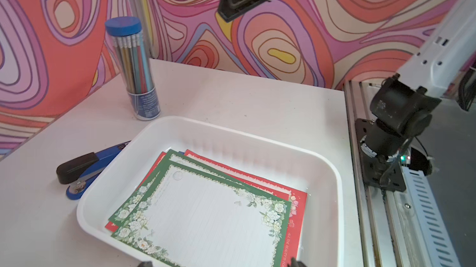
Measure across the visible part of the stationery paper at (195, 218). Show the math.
Physical size ≈ 26.8 cm
Opposite edges: (135, 192), (281, 256)
Size in the image = √((281 − 135)² + (256 − 192)²) = 159 px
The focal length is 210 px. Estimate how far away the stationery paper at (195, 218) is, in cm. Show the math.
Distance = focal length × physical size ÷ size in the image = 210 × 26.8 ÷ 159 = 35.4 cm
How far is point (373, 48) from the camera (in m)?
0.607
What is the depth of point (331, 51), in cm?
64.4
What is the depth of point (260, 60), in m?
0.735
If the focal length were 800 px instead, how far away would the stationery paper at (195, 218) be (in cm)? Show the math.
Distance = focal length × physical size ÷ size in the image = 800 × 26.8 ÷ 159 = 134.8 cm
